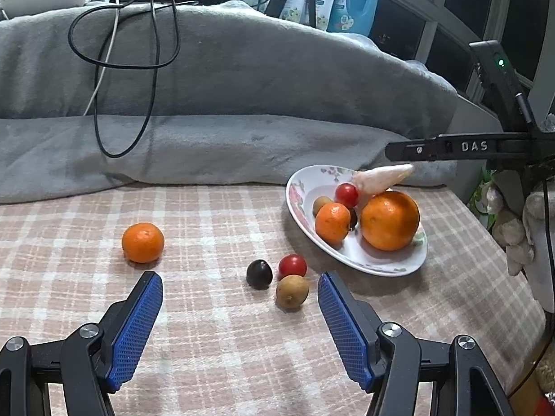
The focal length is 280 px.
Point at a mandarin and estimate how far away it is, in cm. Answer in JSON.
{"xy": [143, 241], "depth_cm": 21.1}
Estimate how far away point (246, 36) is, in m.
0.273
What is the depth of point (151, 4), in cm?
22.7
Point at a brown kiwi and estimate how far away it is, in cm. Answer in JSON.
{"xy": [291, 291], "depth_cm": 20.3}
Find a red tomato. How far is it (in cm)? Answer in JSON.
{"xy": [293, 265], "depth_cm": 22.7}
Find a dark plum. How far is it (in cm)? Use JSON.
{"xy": [259, 274], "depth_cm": 22.1}
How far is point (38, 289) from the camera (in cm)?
17.7
